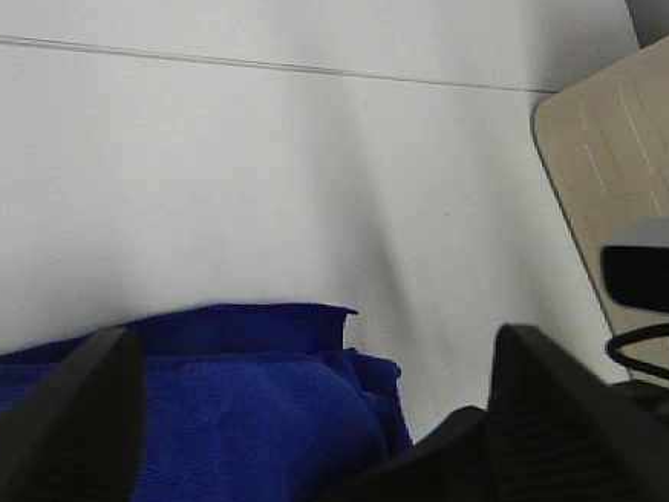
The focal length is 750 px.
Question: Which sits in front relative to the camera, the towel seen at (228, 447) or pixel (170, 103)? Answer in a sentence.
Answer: The towel seen at (228, 447) is in front.

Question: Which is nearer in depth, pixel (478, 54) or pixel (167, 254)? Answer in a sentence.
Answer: Pixel (167, 254) is the nearer one.

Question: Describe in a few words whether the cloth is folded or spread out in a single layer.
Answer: Folded, with layered edges

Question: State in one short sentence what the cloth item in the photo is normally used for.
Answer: It is normally used for drying or wiping things.

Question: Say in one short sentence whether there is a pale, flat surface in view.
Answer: Yes, there is a pale, flat surface in view.

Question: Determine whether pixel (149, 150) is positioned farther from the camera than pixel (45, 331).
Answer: Yes

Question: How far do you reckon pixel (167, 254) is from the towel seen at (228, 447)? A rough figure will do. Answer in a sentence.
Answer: I get 10 centimetres.

